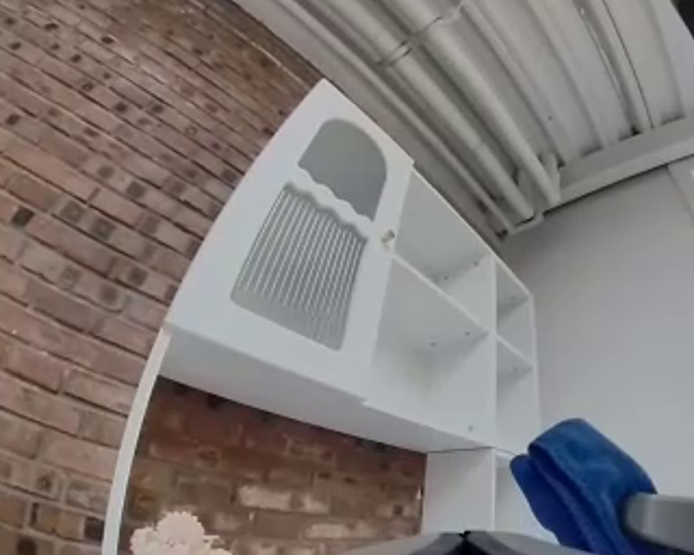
Operator: How far do you reckon the point at (656,107) is from the blue cloth near (586,486)?
[A] 215.5 centimetres [B] 370.3 centimetres [C] 125.4 centimetres
Robot: A
Operator: How far does the point at (656,107) lie from the point of view of this shot?
[A] 81.9 centimetres [B] 35.3 centimetres [C] 53.8 centimetres [D] 124.7 centimetres
Robot: D
Operator: From the point at (506,354), how far is the point at (515,224)?
[A] 517.1 centimetres [B] 111.8 centimetres [C] 240.5 centimetres [D] 52.0 centimetres
Robot: B
Operator: Now determine: the blue cloth near (586,486) or the point at (506,354), which is farther from the camera?
[A] the blue cloth near (586,486) [B] the point at (506,354)
Robot: B
